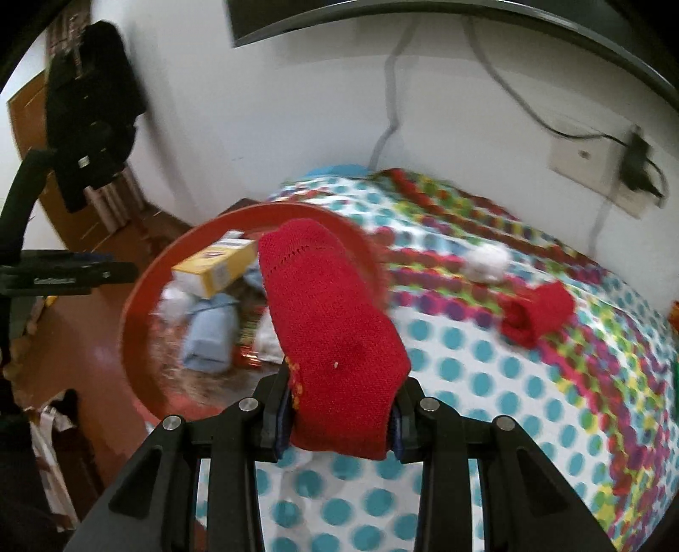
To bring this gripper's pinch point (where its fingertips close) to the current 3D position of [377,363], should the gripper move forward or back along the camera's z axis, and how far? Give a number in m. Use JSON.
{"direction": "back", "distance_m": 0.045}

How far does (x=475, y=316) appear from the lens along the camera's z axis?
249mm

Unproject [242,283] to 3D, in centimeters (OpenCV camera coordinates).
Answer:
(-10.7, -0.5, 27.8)

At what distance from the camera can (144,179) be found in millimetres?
1596

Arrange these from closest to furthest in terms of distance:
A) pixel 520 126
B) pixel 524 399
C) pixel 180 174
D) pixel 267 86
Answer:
1. pixel 524 399
2. pixel 520 126
3. pixel 267 86
4. pixel 180 174

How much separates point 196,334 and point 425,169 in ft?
1.319

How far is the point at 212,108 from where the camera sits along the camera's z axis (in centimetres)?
57.0

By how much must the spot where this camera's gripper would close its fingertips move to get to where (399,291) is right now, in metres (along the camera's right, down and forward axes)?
(0.066, -0.033, 0.154)

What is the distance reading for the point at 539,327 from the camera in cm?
18.5

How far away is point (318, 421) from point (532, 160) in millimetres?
400

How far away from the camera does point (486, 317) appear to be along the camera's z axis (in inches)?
9.72

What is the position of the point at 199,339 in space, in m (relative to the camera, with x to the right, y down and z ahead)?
(-0.125, 0.045, 0.208)

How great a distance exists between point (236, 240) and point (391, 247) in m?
0.194

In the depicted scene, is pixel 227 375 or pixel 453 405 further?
pixel 227 375

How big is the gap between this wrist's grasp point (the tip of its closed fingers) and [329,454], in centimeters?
11.0

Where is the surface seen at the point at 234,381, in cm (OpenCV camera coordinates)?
(-10.1, 8.9, 22.8)

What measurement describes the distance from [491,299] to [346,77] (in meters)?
0.410

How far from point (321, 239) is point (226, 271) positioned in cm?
17.4

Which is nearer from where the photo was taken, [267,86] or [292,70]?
[292,70]

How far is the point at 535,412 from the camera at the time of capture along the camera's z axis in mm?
171

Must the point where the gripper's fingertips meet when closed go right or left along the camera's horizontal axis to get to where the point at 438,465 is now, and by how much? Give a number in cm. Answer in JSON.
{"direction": "right", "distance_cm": 2.4}

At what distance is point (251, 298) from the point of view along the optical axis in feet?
0.895

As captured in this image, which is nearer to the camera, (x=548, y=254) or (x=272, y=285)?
(x=272, y=285)

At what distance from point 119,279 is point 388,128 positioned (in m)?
0.426

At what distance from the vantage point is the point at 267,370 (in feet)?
0.766

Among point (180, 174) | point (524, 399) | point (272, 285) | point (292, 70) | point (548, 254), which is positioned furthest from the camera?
point (180, 174)

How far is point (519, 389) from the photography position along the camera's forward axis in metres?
0.190
